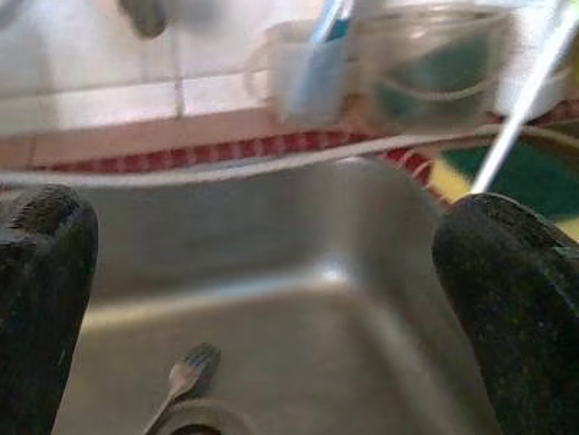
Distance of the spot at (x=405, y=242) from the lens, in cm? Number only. 49.1
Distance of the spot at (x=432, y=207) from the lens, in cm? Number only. 44.4
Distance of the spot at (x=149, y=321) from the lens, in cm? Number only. 52.8
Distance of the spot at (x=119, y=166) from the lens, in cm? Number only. 46.7
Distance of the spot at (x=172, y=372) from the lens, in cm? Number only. 49.2
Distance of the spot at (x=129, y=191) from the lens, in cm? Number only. 46.4
